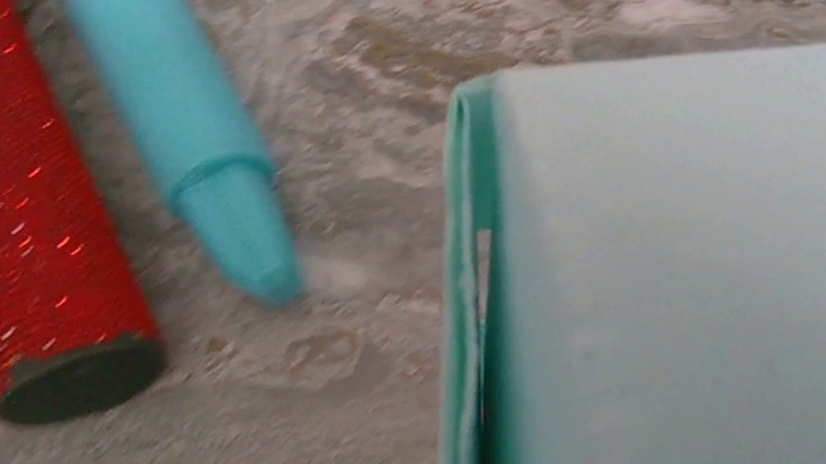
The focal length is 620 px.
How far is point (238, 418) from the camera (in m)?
0.168
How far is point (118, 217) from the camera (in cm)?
18.8
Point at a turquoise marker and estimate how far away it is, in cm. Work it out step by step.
Location: (205, 152)
Edge pixels: (123, 116), (223, 66)
Apparent size = sqrt((223 - 123)^2 + (116 - 66)^2) = 112 px
Actual size ≈ 3.1 cm
Depth = focal length * actual size / apparent size = 620 * 3.1 / 112 = 17.2 cm
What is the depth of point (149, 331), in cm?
15.3
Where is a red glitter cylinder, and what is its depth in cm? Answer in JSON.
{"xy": [64, 338], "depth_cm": 13.8}
